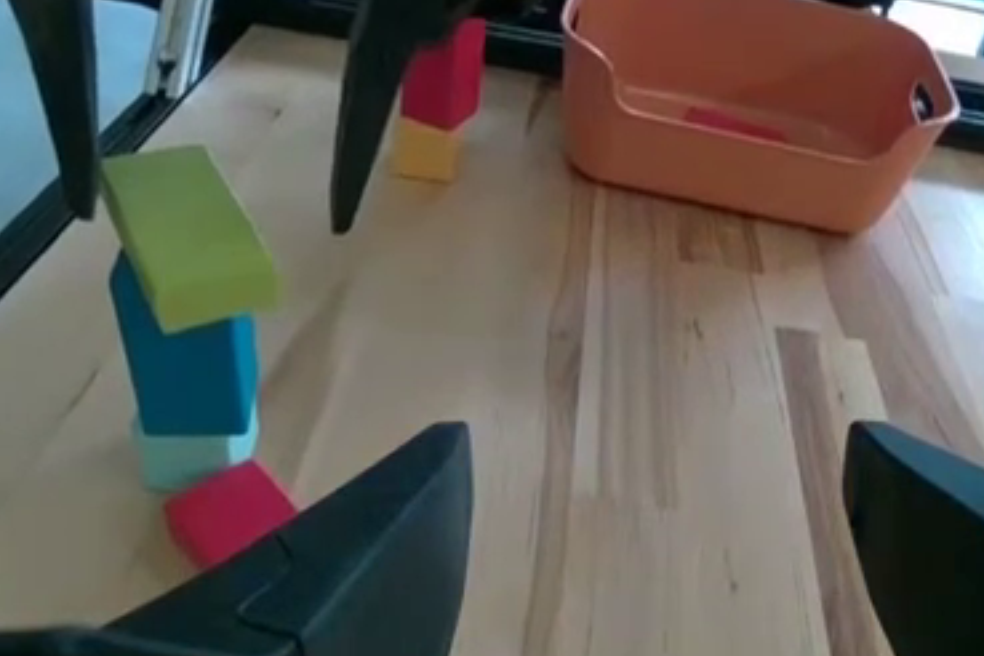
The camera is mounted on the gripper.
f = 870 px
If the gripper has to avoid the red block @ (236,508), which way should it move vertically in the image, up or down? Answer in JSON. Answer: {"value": "up"}
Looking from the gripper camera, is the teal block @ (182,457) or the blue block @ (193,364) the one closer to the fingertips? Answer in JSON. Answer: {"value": "blue block"}
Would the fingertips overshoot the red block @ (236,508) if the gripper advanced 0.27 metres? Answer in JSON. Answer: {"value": true}
